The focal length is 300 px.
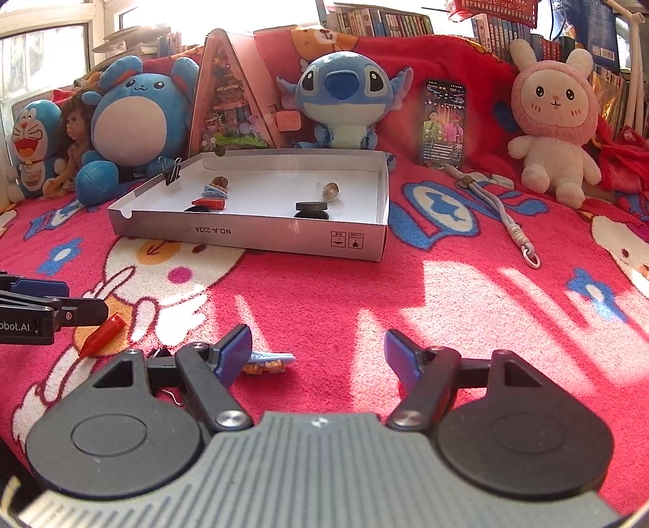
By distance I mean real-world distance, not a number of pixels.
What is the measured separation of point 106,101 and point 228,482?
0.59 meters

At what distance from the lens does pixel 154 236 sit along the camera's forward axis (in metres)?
0.28

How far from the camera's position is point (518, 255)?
25.4cm

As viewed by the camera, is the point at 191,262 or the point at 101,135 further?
the point at 101,135

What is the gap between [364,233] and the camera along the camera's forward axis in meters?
0.24

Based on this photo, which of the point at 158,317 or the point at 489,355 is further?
the point at 158,317

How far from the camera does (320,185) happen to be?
1.268 feet

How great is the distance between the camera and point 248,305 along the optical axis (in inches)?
8.33

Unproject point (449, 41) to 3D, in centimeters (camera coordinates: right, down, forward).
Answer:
(22.2, -37.7, 38.9)

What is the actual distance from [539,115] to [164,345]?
56.4 centimetres

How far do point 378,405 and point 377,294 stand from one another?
0.09 metres

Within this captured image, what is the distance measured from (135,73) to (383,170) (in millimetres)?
480

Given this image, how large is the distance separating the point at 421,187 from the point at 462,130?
0.592 ft

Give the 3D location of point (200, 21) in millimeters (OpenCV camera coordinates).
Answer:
(-333, -653, 591)

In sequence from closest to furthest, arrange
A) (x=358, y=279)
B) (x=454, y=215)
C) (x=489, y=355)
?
(x=489, y=355) < (x=358, y=279) < (x=454, y=215)

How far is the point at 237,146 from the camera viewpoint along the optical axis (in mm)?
458

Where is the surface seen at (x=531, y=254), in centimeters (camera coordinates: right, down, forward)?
(20.6, -0.5, 24.5)

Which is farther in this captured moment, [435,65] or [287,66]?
[287,66]

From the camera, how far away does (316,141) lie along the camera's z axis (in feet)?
1.46

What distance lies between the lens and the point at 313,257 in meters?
0.26

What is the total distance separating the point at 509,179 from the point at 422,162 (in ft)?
0.50

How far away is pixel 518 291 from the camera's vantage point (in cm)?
20.5

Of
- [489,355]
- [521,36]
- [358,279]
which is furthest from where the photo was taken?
[521,36]
